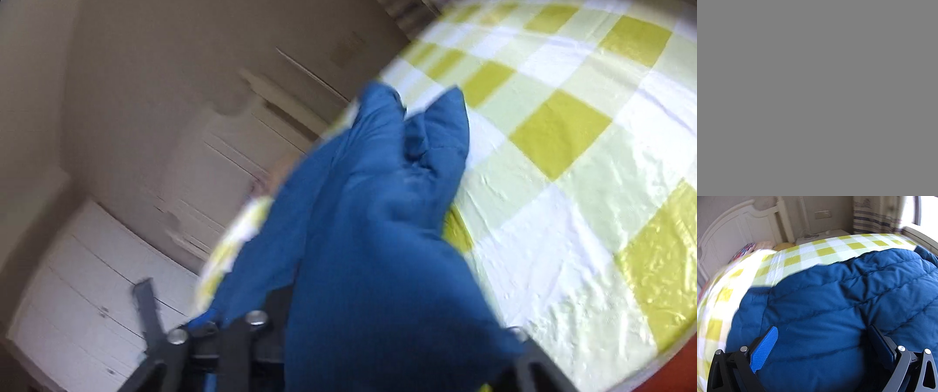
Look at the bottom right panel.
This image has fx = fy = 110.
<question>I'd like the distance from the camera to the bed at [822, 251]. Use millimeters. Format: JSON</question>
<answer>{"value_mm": 334}</answer>
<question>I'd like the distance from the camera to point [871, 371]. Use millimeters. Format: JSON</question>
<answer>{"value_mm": 83}</answer>
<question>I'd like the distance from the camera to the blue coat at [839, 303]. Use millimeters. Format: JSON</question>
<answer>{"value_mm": 124}</answer>
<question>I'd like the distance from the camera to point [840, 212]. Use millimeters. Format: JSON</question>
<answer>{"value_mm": 873}</answer>
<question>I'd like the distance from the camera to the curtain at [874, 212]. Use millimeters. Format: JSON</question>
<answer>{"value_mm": 591}</answer>
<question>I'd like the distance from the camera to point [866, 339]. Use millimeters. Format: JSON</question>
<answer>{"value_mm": 101}</answer>
